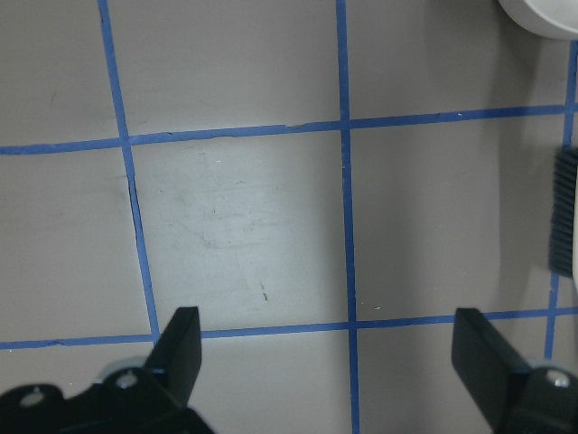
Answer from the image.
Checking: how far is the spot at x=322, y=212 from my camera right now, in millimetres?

Close to 476 millimetres.

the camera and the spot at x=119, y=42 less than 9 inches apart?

No

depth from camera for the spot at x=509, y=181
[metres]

The spot at x=509, y=181 sits about 0.467 metres away.

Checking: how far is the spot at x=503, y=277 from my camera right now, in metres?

It's 0.493 metres away.

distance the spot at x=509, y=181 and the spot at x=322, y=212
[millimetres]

It comes to 209 millimetres.

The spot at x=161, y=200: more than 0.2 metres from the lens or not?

Yes

